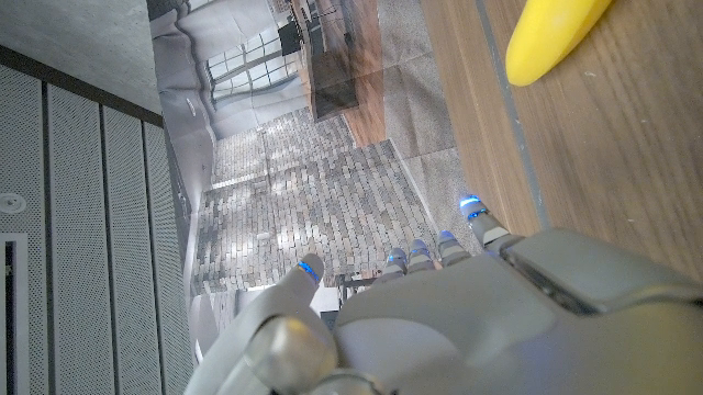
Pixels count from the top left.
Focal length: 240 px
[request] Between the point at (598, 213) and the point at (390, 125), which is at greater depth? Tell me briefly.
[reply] I think the point at (390, 125).
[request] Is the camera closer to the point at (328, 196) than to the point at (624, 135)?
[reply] no
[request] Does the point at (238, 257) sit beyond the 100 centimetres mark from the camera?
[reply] no
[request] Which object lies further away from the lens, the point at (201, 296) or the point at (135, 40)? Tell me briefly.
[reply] Looks like the point at (135, 40).
